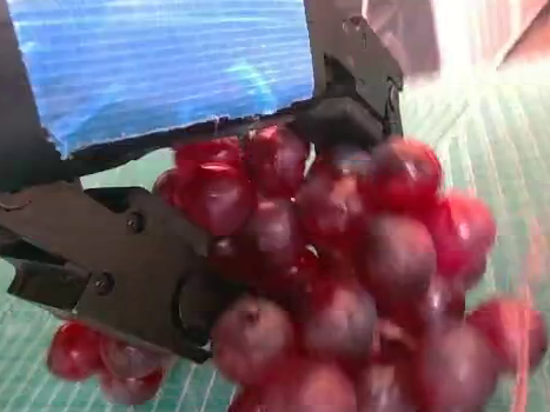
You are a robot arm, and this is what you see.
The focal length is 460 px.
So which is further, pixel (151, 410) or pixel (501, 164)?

pixel (501, 164)

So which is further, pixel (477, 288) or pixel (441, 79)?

pixel (441, 79)

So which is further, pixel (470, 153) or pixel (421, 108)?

pixel (421, 108)

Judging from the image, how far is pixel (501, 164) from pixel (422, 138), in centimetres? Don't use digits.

five centimetres

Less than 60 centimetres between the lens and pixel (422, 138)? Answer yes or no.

yes

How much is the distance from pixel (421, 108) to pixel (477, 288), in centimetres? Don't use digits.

fifteen centimetres

